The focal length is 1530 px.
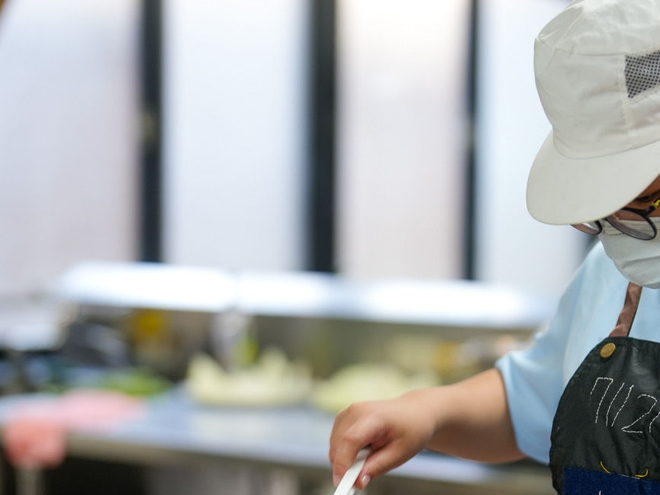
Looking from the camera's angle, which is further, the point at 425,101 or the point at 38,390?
the point at 425,101

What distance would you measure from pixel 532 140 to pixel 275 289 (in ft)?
7.55

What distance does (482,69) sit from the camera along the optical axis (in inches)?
255

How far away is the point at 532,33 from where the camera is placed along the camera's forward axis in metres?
6.98

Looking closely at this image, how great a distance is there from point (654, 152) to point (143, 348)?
336 cm

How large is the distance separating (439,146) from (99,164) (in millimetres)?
1765

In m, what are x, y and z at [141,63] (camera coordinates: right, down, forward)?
(-0.64, -0.62, 5.25)

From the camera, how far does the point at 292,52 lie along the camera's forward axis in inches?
235

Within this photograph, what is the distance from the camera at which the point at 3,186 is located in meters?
4.93

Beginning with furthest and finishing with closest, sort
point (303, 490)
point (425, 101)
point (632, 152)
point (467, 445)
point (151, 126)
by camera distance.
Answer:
point (425, 101), point (151, 126), point (303, 490), point (467, 445), point (632, 152)

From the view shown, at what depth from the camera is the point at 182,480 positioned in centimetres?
439

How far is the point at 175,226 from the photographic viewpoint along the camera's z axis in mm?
5609

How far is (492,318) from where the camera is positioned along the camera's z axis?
4.28 metres

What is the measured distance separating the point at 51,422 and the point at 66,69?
1696mm

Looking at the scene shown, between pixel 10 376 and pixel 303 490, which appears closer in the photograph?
pixel 303 490

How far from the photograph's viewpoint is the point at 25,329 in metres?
4.89

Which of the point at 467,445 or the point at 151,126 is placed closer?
the point at 467,445

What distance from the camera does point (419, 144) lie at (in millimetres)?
6450

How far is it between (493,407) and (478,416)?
3 cm

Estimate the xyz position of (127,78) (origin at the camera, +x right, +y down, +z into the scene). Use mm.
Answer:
(-696, -580, 5297)

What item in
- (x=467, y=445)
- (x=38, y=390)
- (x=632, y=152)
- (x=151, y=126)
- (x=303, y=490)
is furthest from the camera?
(x=151, y=126)

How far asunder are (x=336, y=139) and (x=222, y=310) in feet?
5.11

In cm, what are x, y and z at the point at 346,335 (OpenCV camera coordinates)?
(5, 26, 446)
